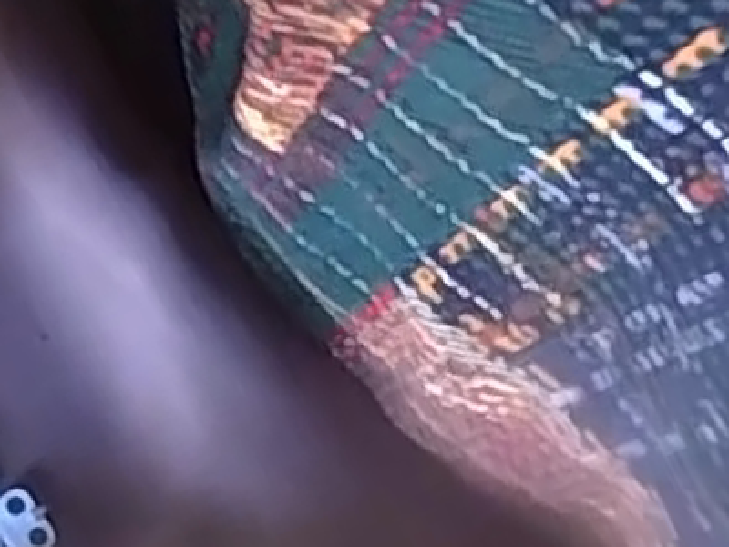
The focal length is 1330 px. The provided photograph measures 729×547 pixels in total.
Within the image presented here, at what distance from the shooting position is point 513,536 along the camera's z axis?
35.1 cm

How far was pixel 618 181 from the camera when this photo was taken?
0.812ft

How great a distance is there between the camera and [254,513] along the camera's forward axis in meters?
0.344

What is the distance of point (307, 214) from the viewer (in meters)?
0.311

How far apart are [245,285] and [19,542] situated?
93 millimetres

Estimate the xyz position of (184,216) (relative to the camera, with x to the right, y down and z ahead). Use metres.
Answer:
(-0.049, -0.016, 0.366)

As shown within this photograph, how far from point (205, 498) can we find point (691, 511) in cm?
12.4

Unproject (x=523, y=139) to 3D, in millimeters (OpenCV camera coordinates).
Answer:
(28, -24, 252)

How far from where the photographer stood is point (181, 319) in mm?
357

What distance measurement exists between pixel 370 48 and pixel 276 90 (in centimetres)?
2.9

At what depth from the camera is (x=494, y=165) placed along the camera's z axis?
262 millimetres

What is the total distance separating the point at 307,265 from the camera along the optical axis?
0.324 m

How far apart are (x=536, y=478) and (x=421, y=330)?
1.96 inches

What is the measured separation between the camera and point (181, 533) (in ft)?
1.117

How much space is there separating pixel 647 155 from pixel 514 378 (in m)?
0.082

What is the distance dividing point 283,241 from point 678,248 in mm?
106

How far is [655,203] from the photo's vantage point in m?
0.246

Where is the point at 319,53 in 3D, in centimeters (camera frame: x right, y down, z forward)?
(-0.9, -4.3, 26.4)
